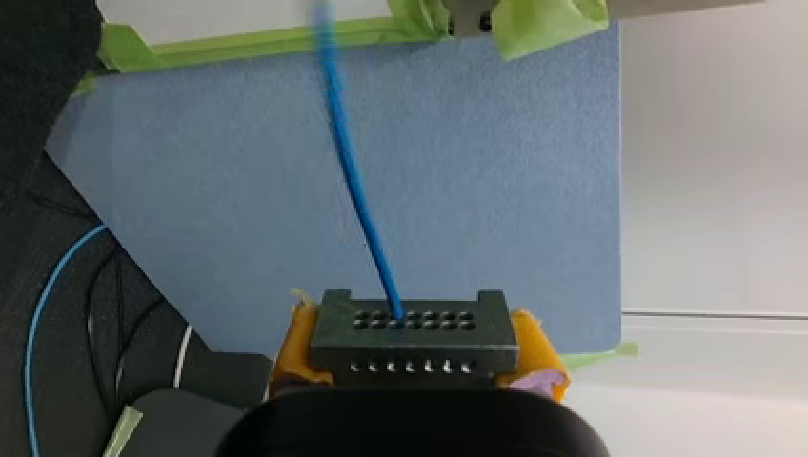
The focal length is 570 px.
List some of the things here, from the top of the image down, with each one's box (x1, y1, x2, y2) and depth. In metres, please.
green tape: [152, 17, 436, 67]; 0.435 m
green tape: [99, 23, 164, 72]; 0.518 m
green tape: [72, 72, 95, 95]; 0.565 m
green tape: [560, 343, 640, 371]; 0.782 m
green tape: [103, 406, 143, 457]; 0.836 m

